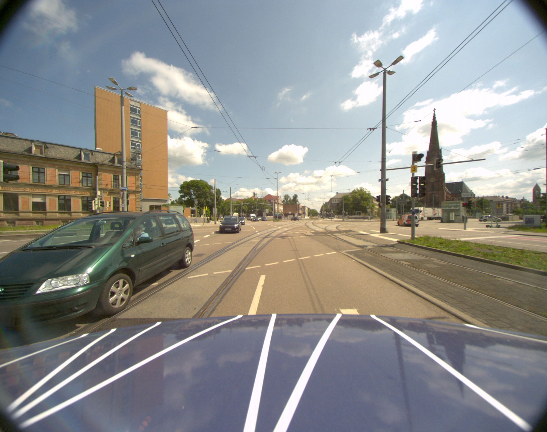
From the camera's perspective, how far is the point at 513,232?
1880cm

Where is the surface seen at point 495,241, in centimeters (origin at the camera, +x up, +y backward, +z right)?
(-152, -1242, 1426)

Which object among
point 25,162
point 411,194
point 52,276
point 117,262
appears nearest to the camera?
point 52,276

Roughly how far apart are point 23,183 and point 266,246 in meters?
41.2

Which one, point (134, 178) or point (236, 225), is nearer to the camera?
point (236, 225)

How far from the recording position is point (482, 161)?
15.7m

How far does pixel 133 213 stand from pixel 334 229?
3673cm

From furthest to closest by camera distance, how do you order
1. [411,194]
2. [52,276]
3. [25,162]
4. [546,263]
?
[25,162] > [411,194] > [546,263] > [52,276]

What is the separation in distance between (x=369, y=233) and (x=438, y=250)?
9413 millimetres

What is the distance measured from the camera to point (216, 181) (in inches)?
1755

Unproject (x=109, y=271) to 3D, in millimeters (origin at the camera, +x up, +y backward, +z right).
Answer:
(-846, -3053, -2624)

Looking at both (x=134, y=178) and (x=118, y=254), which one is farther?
(x=134, y=178)

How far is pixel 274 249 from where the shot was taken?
982cm

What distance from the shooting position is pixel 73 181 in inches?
1255

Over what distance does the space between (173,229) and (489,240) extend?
19218 mm

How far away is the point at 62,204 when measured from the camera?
35.3 metres

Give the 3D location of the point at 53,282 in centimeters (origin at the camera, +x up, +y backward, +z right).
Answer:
(-87, -259, -298)

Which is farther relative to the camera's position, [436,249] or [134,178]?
[134,178]

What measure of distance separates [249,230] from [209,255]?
43.5ft

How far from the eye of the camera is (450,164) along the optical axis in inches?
621

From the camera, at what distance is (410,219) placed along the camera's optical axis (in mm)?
27678

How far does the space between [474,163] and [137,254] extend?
909 inches

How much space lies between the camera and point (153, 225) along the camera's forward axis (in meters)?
4.59
